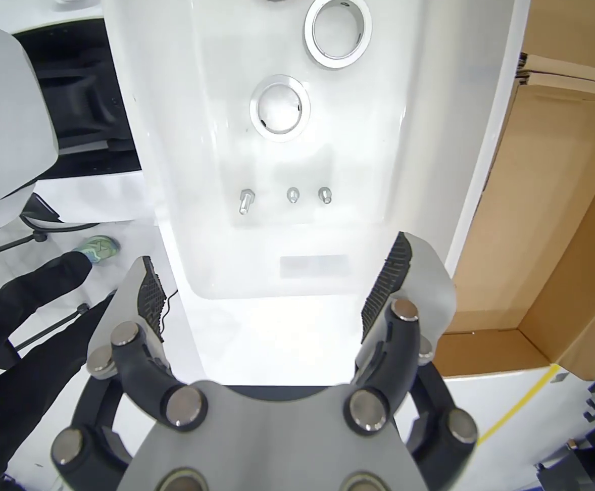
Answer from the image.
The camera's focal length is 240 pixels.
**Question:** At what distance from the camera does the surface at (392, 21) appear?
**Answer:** about 17.8 cm

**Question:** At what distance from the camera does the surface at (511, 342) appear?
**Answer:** about 34.7 cm

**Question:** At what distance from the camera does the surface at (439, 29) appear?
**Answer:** about 18.1 cm

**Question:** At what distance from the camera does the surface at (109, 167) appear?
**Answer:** about 47.7 cm

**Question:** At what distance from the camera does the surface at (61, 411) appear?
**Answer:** about 197.0 cm

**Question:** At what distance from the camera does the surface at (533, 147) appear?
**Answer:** about 23.2 cm

